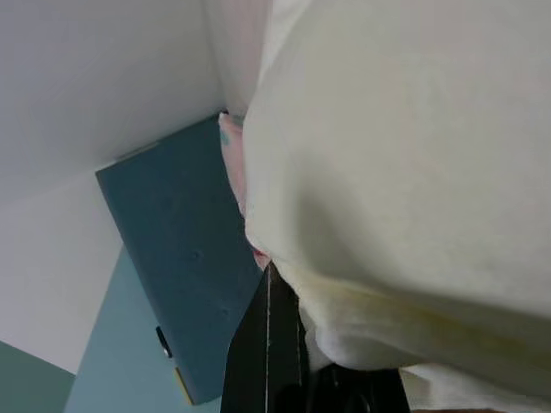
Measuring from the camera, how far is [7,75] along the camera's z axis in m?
0.84

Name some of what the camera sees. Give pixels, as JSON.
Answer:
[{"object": "bed", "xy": [185, 280]}]

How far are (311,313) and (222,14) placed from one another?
32.75 inches

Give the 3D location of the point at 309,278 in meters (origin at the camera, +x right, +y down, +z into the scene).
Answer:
(0.006, 0.013, 0.074)

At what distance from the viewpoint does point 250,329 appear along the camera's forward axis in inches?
2.90

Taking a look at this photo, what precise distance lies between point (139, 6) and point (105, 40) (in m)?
0.10

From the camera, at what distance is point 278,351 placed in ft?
0.22

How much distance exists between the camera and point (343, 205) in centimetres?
6.9

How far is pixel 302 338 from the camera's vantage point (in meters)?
0.07

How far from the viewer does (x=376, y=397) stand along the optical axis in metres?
0.06

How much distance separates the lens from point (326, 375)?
68mm

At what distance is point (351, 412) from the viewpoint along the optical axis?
0.211ft

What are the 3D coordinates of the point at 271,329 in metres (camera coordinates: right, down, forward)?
(-0.001, 0.022, 0.070)
